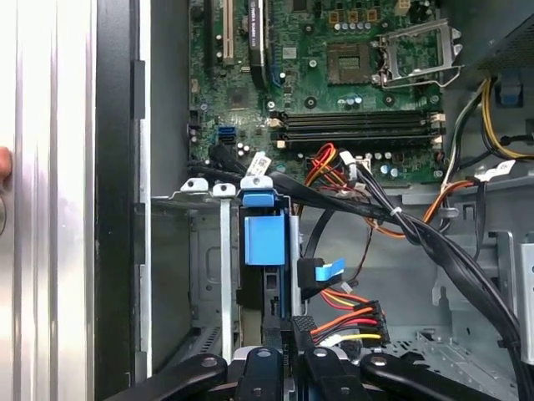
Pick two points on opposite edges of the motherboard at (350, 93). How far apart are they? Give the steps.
Real span ≈ 24.2 cm
Opposite edges: (190, 93), (440, 93)
Apparent span = 440 - 190 = 250 px
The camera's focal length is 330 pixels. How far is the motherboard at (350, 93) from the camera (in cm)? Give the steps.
Distance = focal length · real span / apparent span = 330 · 24.2 / 250 = 31.9 cm
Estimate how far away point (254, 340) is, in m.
0.180
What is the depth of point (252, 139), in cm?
32.3
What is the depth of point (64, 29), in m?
0.360
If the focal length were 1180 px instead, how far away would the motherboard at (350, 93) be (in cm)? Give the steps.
Distance = focal length · real span / apparent span = 1180 · 24.2 / 250 = 114.2 cm
